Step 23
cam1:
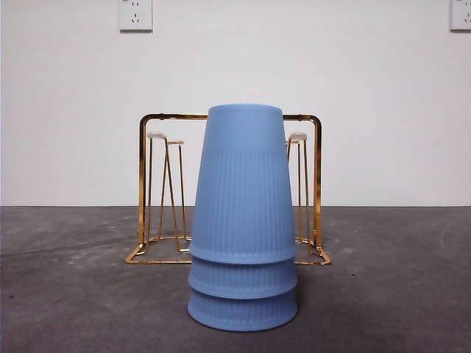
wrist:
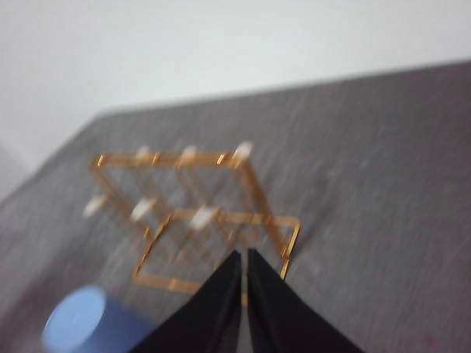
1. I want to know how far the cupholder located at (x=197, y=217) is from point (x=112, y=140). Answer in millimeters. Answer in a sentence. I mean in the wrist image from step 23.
The distance from the cupholder located at (x=197, y=217) to point (x=112, y=140) is 680 mm.
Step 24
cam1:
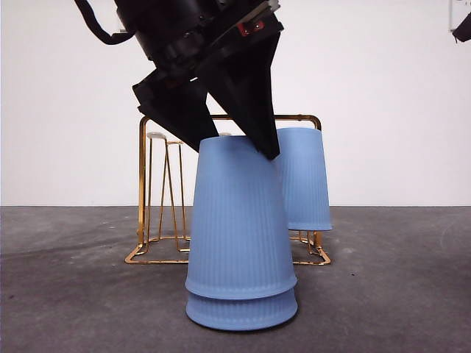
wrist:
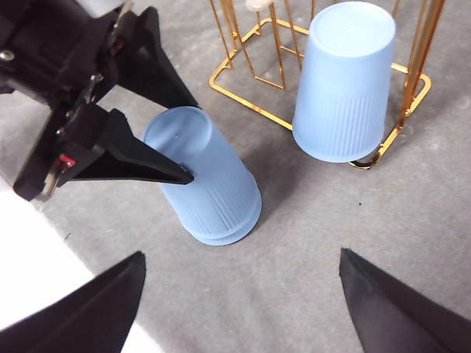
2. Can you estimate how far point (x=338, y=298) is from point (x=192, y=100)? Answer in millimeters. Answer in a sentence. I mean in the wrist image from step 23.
The direct distance between point (x=192, y=100) and point (x=338, y=298) works out to 674 mm.
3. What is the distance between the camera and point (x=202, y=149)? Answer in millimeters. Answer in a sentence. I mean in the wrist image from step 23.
The distance between the lens and point (x=202, y=149) is 714 mm.
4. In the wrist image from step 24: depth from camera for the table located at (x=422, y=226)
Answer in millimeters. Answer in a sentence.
The distance from the camera to the table located at (x=422, y=226) is 305 mm.
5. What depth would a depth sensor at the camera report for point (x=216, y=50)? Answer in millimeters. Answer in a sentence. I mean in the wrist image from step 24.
The depth at point (x=216, y=50) is 470 mm.
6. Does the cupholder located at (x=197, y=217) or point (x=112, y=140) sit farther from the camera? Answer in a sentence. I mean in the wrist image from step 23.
Of the cupholder located at (x=197, y=217) and point (x=112, y=140), the one farther from the camera is point (x=112, y=140).
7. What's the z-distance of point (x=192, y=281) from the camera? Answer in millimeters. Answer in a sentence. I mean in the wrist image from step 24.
Point (x=192, y=281) sits 336 mm from the camera.
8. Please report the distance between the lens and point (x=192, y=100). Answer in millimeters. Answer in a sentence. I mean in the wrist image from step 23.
Point (x=192, y=100) appears at a camera distance of 921 mm.
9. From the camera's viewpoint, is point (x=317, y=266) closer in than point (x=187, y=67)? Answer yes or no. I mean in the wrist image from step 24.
Yes.
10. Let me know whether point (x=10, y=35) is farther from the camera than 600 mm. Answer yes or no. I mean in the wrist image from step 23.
Yes.
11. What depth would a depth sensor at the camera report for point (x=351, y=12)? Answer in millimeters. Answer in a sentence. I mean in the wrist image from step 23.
Point (x=351, y=12) sits 641 mm from the camera.
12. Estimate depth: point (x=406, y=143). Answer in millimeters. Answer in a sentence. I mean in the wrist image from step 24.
Point (x=406, y=143) sits 344 mm from the camera.
